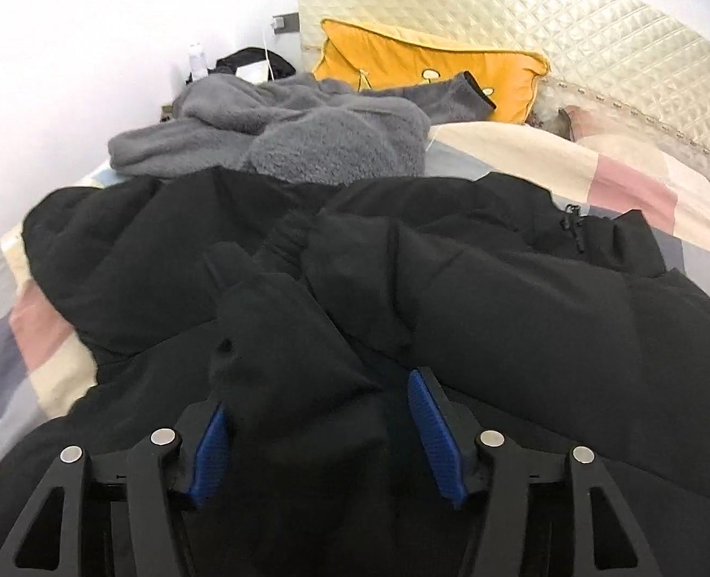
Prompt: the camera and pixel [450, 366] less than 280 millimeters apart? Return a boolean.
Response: true

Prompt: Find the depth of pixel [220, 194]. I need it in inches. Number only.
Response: 9.9

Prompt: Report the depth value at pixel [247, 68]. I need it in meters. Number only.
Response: 0.984

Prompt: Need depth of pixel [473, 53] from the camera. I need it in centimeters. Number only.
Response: 62.0

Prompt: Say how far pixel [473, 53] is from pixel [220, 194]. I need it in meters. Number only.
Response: 0.735

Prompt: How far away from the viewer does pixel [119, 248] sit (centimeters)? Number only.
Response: 22.8

